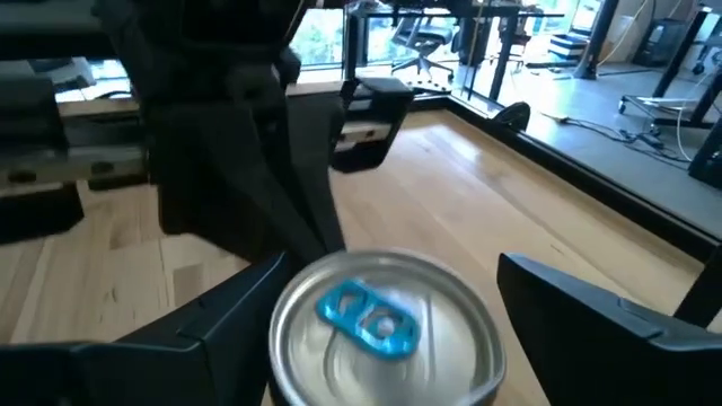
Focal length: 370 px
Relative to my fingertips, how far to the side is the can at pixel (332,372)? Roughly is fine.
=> 2cm to the left
